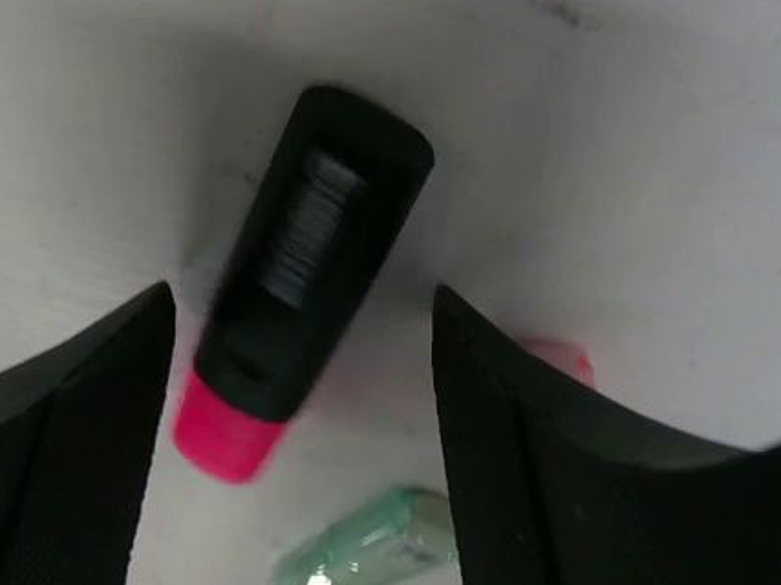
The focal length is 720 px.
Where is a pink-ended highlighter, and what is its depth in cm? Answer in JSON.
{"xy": [350, 169], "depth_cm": 11.4}
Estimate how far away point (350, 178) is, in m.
0.114
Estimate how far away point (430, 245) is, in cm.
13.9
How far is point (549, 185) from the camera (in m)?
0.126
